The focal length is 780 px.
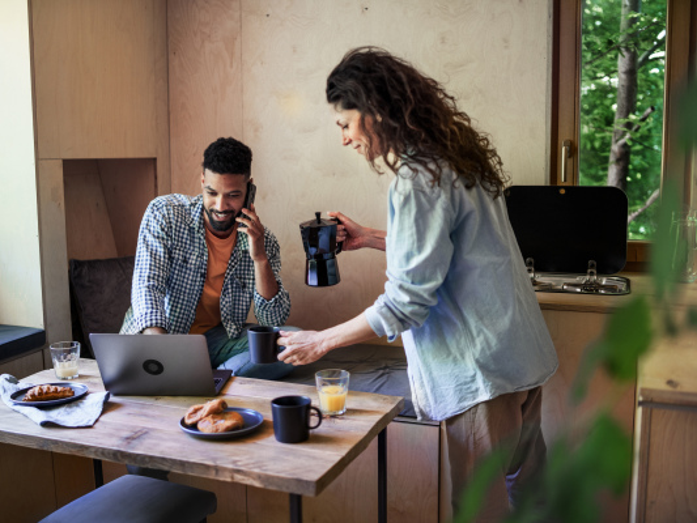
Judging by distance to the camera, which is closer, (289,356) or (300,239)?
(289,356)

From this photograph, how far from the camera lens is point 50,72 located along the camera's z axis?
2795 mm

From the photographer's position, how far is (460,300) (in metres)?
1.79

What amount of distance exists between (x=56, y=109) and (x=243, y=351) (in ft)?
3.65

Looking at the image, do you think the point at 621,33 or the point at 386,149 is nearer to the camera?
the point at 386,149

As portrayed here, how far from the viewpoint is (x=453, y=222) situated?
1.75 m

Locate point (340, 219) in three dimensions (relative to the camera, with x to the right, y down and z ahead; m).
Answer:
(-0.02, -0.13, 2.46)

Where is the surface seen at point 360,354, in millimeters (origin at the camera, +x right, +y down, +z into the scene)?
(45, 358, 2988)

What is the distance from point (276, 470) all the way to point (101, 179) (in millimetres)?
2269

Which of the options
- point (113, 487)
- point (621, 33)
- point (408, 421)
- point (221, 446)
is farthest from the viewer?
point (621, 33)

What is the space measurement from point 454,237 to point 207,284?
1.20 m

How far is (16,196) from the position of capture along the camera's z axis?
2783mm

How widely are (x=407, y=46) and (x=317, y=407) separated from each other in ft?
5.48

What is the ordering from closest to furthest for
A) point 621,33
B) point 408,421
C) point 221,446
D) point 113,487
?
1. point 221,446
2. point 113,487
3. point 408,421
4. point 621,33

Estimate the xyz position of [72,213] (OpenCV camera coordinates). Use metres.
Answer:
(-1.14, -0.20, 3.24)

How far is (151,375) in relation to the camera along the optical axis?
1.88 metres

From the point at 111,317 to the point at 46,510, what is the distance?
2.39 feet

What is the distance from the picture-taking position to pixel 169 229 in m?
2.57

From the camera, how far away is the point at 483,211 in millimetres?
1778

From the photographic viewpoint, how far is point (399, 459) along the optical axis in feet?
7.73

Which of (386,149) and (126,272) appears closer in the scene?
(386,149)

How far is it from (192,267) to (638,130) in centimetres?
162

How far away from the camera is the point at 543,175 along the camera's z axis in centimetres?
286
